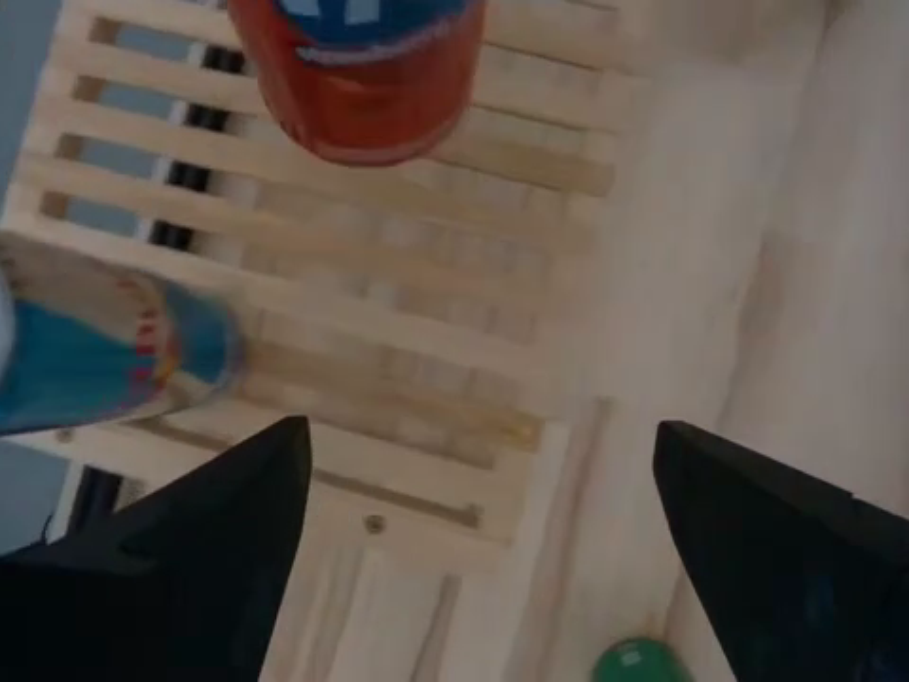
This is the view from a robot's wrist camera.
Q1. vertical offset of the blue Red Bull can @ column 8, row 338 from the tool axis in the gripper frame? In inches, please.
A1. 0.6 in up

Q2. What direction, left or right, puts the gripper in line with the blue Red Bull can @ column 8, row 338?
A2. Left

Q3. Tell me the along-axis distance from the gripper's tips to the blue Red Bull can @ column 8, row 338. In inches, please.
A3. Roughly 0.9 in

